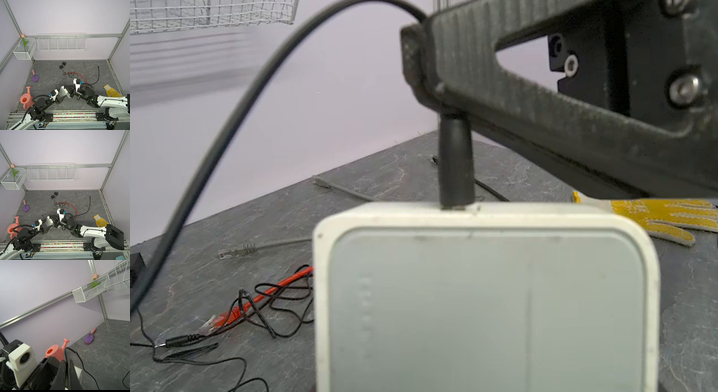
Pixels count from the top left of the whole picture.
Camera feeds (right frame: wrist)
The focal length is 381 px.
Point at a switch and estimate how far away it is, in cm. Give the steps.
Location: (486, 346)
Opposite edges: (316, 363), (658, 363)
Apparent size = 658 - 316 = 342 px
Real size ≈ 7.0 cm
Depth = focal length * real size / apparent size = 381 * 7.0 / 342 = 7.8 cm
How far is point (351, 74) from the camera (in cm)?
77.1
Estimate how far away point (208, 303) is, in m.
0.427
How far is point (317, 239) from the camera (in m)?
0.078
